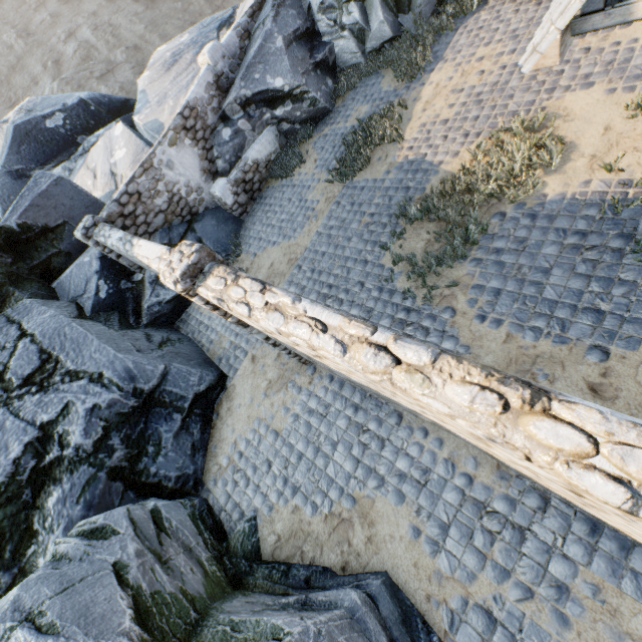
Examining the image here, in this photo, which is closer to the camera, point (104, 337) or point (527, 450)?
point (527, 450)

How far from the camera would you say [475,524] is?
4074mm

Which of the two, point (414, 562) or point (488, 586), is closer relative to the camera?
point (488, 586)

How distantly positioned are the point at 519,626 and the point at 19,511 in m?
7.60

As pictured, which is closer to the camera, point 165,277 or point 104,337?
point 165,277

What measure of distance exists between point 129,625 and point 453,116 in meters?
10.3

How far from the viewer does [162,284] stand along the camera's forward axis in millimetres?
9422

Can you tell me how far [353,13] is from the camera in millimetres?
9906

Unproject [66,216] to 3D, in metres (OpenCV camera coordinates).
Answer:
(-7.79, -3.21, 9.84)

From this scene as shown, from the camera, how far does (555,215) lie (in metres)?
5.23

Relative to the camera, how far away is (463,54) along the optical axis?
826 centimetres

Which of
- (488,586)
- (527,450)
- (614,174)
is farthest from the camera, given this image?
(614,174)

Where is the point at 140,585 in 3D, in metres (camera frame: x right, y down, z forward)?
(-2.19, 3.21, 3.90)

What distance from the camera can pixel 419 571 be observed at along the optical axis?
4.17 meters

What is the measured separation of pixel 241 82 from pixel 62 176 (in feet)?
20.5

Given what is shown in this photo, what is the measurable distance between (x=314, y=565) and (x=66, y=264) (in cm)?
1039

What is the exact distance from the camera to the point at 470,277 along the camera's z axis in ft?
18.2

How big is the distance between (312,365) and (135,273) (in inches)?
274

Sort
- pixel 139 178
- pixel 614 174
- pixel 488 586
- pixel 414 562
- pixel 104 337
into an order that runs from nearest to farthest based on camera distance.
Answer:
pixel 488 586
pixel 414 562
pixel 614 174
pixel 104 337
pixel 139 178

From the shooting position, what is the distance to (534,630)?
3.44m

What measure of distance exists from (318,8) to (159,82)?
7.66 meters

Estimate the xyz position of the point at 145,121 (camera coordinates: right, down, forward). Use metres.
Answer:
(-6.79, -7.72, 12.45)

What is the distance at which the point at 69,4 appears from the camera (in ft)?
136
